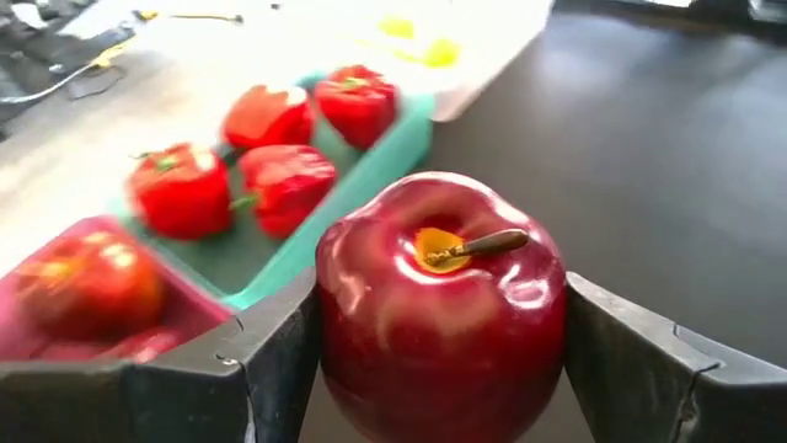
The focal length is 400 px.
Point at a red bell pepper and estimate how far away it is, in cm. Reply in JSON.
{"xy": [357, 97], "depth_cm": 34.9}
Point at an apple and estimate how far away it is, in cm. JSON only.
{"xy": [444, 326], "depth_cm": 7.9}
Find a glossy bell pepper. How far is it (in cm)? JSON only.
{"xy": [288, 171], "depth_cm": 32.0}
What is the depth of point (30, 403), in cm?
3.6
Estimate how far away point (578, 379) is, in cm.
9.1
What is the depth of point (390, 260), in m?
0.087
